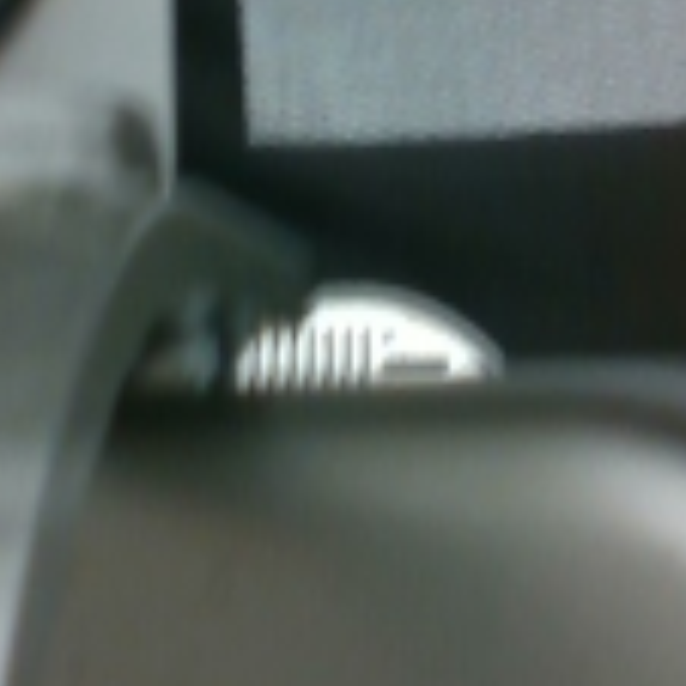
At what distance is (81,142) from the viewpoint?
0.344 m

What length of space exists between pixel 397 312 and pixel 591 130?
0.272ft

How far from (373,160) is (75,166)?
16.0 centimetres

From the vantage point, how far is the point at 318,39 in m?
0.487

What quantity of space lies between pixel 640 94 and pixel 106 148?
21.8 centimetres

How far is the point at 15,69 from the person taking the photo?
1.127 feet

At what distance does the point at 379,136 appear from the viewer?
48.7cm

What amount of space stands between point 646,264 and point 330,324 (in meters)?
0.110

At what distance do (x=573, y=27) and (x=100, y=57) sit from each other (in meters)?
0.203

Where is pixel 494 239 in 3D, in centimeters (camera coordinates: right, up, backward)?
(5.0, 2.3, -49.0)

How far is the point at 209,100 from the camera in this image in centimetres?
48.1

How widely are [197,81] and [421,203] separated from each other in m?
0.078

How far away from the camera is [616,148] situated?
49.6cm

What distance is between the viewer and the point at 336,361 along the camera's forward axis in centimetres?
46.2

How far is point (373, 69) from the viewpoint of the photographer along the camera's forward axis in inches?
19.23

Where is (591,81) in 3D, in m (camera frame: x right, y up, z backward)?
(0.082, 0.058, -0.496)

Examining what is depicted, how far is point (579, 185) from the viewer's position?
49.4cm

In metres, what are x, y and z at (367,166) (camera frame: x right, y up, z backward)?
(0.008, 0.038, -0.486)
